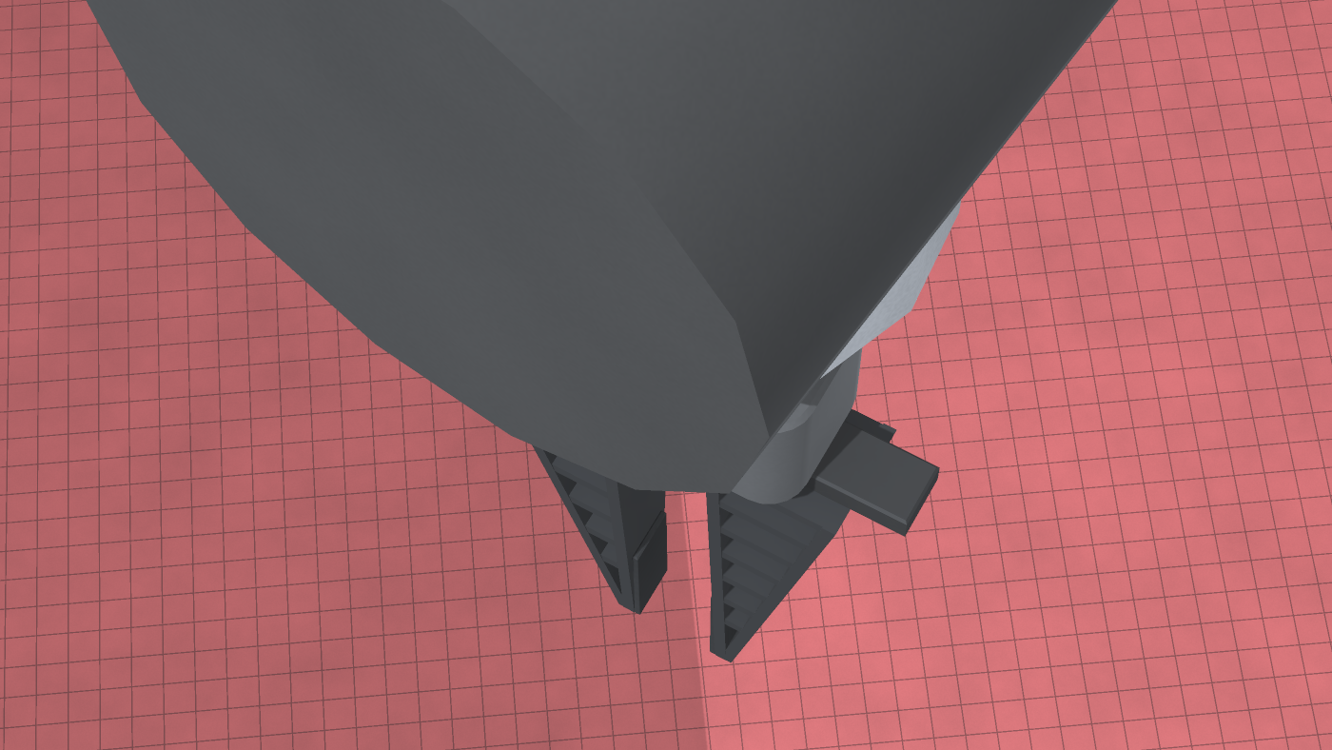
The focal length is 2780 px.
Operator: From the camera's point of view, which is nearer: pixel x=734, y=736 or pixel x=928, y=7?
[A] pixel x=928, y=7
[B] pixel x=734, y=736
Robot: A
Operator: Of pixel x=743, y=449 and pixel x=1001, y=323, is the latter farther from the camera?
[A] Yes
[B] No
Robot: A
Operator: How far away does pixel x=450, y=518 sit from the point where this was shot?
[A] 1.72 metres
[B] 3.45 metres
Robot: A
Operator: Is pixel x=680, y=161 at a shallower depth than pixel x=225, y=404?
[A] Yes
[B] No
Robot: A
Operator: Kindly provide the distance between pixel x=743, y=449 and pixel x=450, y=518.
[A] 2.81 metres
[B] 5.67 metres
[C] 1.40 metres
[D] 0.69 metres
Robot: C
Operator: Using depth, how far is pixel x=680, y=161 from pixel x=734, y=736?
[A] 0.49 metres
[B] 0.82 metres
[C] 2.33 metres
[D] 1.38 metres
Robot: D
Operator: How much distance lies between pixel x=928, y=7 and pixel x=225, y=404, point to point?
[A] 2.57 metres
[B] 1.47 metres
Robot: B
